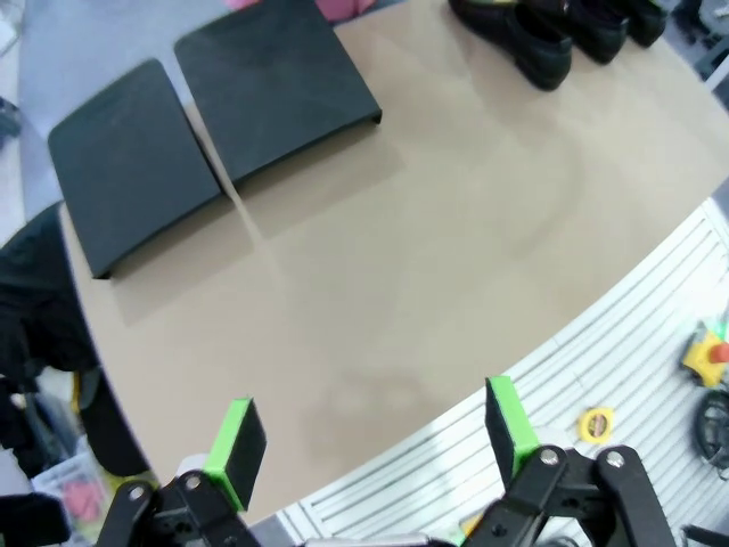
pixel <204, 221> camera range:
54 cm
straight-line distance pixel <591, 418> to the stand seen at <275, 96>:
67 cm
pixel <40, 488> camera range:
110 cm
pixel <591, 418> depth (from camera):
57 cm
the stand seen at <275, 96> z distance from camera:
49 cm
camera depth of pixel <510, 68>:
59 cm
